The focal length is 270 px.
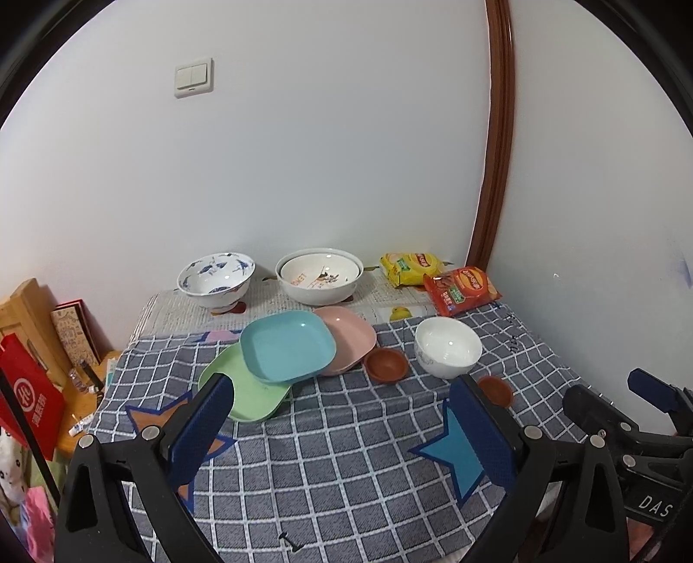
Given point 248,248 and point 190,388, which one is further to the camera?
point 248,248

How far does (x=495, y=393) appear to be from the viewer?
373 millimetres

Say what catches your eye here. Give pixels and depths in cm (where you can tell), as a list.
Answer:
- blue-patterned bowl (216, 280): 60.1 cm
- pink plate (351, 331): 50.3 cm
- large white bowl (320, 275): 66.3 cm
- blue plate (288, 346): 42.9 cm
- green plate (248, 390): 38.7 cm
- wooden rack (25, 321)

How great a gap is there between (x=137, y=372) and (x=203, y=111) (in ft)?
1.815

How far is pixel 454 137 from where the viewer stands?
0.593m

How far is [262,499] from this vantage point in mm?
248

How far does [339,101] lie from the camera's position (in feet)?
1.582

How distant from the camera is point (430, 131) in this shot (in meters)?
0.570

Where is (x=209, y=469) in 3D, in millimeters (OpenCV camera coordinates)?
(-176, 223, 270)

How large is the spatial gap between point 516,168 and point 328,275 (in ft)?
2.080

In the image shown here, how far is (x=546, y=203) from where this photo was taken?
0.517 metres

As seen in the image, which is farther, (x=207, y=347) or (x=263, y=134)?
(x=263, y=134)

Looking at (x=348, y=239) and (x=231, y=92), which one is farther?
(x=348, y=239)

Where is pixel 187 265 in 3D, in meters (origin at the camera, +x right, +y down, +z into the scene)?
(-0.398, -0.093, 0.599)

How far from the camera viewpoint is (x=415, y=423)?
0.354 m

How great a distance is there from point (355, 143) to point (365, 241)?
26.4cm

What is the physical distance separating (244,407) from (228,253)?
0.390 m

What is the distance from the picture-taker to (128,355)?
40.2 cm
